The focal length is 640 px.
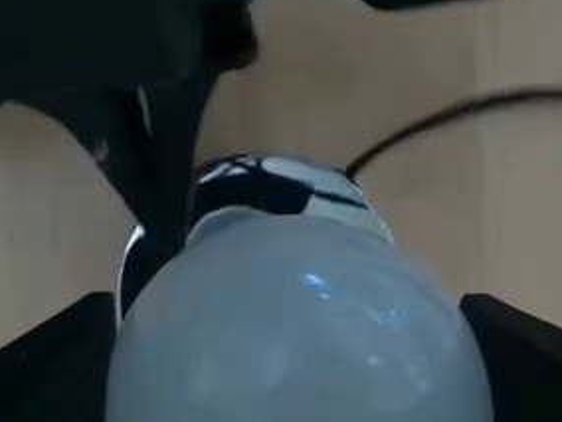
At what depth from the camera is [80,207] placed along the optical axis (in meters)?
0.228

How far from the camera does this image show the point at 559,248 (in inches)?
9.79

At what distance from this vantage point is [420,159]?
0.243 m

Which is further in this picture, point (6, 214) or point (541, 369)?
point (6, 214)

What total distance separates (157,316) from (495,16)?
20.0 cm

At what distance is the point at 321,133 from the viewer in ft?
0.781

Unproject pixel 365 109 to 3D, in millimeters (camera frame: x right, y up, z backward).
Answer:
(30, 37, -240)

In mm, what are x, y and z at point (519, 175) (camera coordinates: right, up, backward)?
(88, 13, -247)

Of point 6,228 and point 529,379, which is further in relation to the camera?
point 6,228

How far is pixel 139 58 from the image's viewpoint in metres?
0.102

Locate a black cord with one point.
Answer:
(541, 96)

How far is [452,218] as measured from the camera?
244mm

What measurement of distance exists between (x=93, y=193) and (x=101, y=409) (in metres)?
0.146

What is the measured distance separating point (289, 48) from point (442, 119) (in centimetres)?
6.2

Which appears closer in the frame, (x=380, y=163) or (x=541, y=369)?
(x=541, y=369)

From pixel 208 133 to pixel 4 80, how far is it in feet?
0.438

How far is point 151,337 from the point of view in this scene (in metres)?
0.092

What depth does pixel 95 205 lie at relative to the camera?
229mm
